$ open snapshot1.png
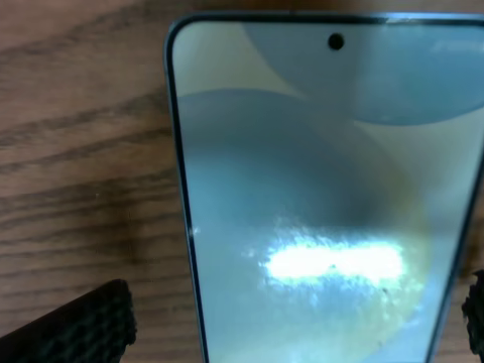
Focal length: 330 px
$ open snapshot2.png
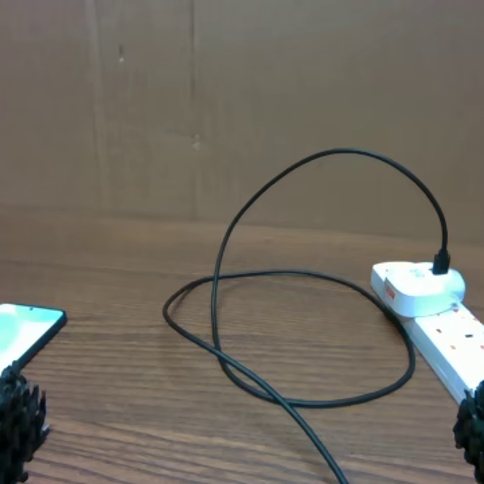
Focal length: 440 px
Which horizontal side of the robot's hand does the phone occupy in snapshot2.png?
left
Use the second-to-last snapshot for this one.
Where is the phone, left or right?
right
